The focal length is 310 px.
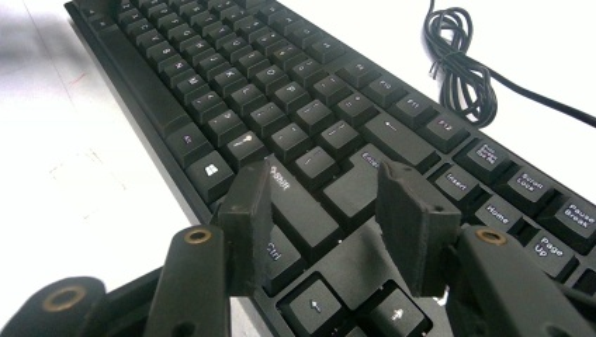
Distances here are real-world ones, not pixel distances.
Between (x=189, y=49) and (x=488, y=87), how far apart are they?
171mm

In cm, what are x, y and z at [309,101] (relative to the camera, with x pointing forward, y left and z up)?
(16.1, -0.7, 3.5)

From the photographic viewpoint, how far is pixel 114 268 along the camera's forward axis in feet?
0.43

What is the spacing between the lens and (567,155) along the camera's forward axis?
162 millimetres

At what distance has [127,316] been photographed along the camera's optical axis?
60 mm

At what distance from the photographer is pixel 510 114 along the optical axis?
0.18 m

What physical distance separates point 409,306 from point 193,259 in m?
0.08

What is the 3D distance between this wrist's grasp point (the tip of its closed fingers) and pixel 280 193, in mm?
23

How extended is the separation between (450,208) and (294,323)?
0.07m

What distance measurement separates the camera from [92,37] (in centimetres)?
21.4

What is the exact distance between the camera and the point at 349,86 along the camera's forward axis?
0.540 ft

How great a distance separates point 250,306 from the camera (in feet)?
0.38

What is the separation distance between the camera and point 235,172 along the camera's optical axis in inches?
5.59

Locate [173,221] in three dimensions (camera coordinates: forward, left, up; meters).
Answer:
(0.145, 0.059, -0.025)

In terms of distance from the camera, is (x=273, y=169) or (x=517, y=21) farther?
(x=517, y=21)

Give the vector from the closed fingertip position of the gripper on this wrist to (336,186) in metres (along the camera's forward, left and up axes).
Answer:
(0.016, -0.008, -0.001)

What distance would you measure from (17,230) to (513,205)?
22.2 cm

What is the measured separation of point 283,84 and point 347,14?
12.1 cm

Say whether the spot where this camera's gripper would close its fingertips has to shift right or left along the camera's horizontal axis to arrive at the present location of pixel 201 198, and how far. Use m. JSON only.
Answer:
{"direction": "left", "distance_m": 0.051}

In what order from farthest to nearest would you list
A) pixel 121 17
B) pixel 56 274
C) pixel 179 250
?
pixel 121 17, pixel 56 274, pixel 179 250

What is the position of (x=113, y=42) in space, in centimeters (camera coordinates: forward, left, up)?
(20.3, 12.3, 8.4)

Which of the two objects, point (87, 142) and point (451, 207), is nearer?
point (451, 207)

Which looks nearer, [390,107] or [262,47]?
[390,107]

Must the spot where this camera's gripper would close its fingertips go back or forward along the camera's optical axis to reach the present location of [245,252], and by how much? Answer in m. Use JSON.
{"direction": "back", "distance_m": 0.038}

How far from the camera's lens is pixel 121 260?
134 mm

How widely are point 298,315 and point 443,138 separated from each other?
9.8cm

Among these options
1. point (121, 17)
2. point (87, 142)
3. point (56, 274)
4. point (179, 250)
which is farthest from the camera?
point (121, 17)
